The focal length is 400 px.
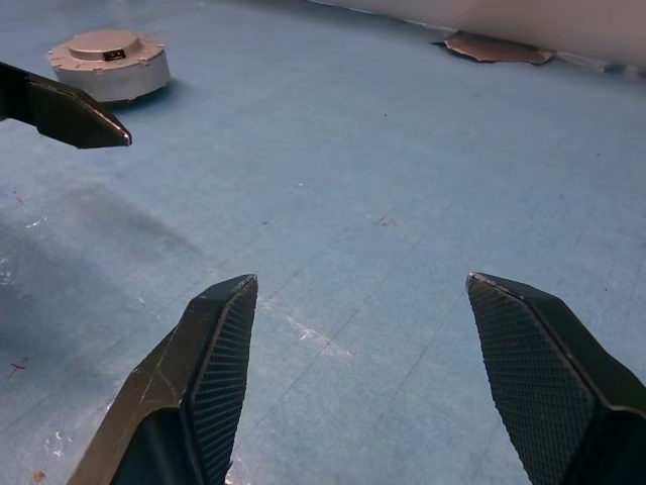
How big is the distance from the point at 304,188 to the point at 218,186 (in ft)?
0.184

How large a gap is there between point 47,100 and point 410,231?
20.0 centimetres

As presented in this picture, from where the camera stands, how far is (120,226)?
0.760ft

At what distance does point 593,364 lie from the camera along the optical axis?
65 millimetres

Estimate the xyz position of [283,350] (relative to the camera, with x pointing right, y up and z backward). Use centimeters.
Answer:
(-1.6, -4.8, -17.9)

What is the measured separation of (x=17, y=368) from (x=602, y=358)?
20.3 cm

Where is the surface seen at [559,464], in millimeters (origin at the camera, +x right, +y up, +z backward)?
(41, -38, -68)

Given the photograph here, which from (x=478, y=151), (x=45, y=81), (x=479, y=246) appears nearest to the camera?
(x=45, y=81)

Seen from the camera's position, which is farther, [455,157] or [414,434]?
[455,157]

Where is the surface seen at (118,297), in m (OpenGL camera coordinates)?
(-0.099, -0.027, -0.196)

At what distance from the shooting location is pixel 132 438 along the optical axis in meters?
0.057

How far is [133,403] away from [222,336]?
0.75 inches

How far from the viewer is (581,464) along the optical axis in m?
0.064

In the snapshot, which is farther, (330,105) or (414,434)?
(330,105)

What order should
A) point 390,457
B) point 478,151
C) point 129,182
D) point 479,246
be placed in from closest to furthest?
1. point 390,457
2. point 479,246
3. point 129,182
4. point 478,151

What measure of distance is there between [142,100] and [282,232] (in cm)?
21.9

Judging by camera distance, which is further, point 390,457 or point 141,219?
point 141,219

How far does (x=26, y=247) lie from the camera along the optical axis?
21.9 cm

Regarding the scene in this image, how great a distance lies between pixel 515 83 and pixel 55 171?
0.412 meters

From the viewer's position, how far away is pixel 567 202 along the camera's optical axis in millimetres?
259

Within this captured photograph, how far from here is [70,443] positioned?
14.7cm

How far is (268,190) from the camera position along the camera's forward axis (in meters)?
0.260

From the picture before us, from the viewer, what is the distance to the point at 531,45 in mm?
470
